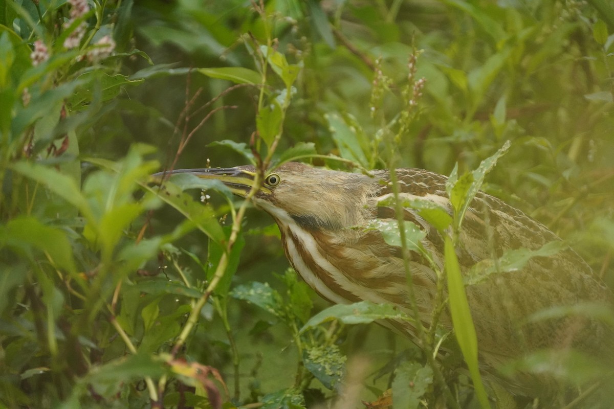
**Question:** distance from camera to the broad green leaf at (x=356, y=314)? I need it in centimeters. Digits only.
**Answer:** 69.9

